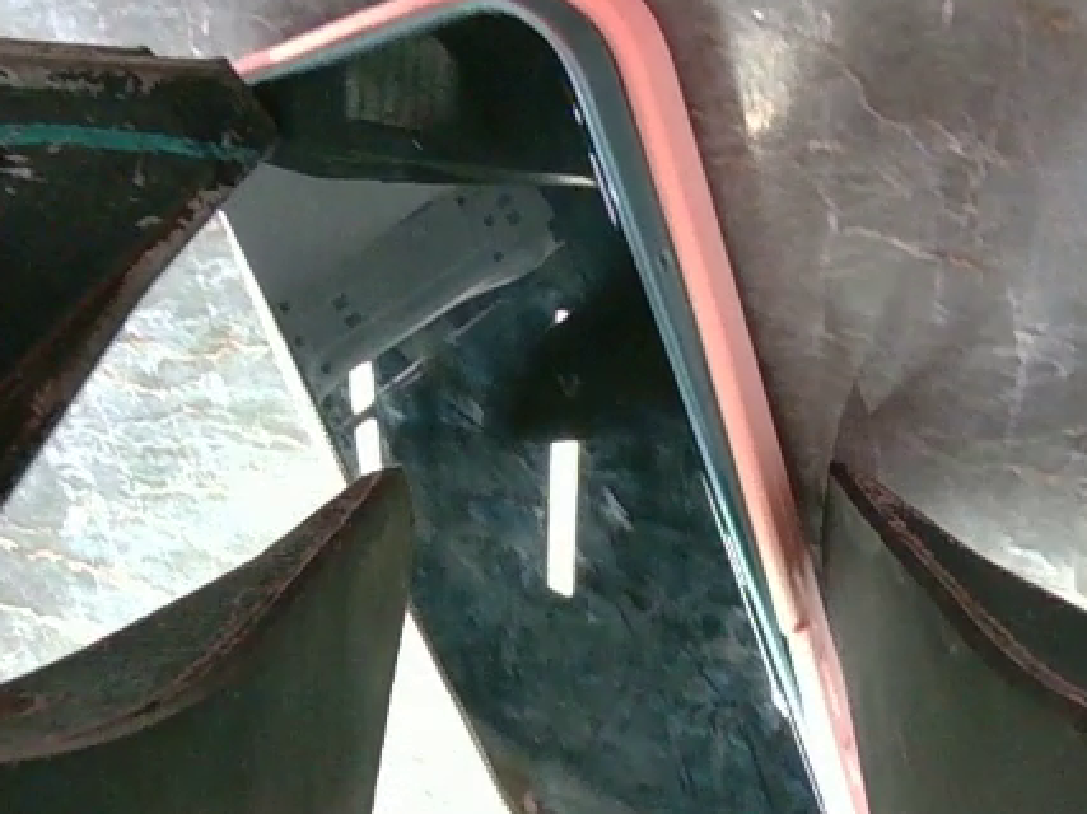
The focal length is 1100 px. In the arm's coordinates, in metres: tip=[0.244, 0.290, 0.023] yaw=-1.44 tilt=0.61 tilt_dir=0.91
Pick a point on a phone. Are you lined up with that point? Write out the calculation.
Phone: pixel (576, 520)
Where the gripper would land, going straight down: (631, 479)
Offset right in the picture ≈ -0.009 m
Offset up in the picture ≈ -0.009 m
Picture right, in the arm's axes = (cos(yaw), sin(yaw)) = (cos(-1.44), sin(-1.44)) = (0.130, -0.991)
Picture up, in the arm's axes = (-sin(yaw), cos(yaw)) = (0.991, 0.130)
Move = offset right × picture right + offset up × picture up = -0.009 × (0.130, -0.991) + (-0.009) × (0.991, 0.130) = (-0.010, 0.008) m
Goal = tip + move = (0.244, 0.290) + (-0.010, 0.008) = (0.234, 0.298) m
Distance to move = √((-0.010)² + 0.008²) = 0.013 m
Lined up (within 0.02 m)? 0.013 < 0.02, so yes
